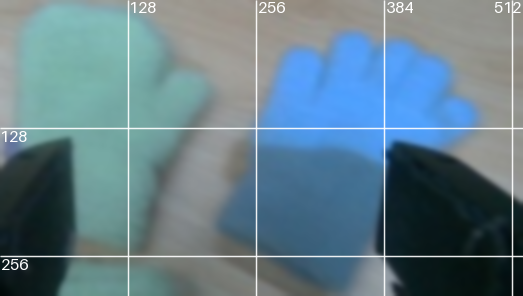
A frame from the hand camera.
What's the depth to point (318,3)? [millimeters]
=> 284 mm
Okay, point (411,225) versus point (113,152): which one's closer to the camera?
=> point (411,225)
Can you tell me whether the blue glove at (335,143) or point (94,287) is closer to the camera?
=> point (94,287)
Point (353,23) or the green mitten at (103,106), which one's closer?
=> the green mitten at (103,106)
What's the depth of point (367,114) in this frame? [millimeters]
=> 245 mm
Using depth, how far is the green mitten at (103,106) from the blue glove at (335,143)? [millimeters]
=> 100 mm
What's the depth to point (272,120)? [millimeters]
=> 242 mm
